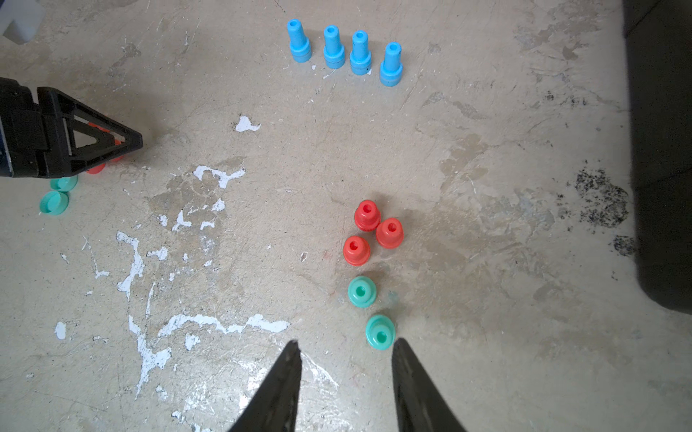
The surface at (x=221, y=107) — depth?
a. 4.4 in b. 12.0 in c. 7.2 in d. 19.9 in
b
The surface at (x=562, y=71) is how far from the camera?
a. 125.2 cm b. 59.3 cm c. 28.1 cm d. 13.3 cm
c
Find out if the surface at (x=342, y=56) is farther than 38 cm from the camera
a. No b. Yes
a
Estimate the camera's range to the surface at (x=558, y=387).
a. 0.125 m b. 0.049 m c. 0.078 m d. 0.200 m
d
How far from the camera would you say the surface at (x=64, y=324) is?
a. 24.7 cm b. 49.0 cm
a
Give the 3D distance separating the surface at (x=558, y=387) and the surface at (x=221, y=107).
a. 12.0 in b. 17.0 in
b
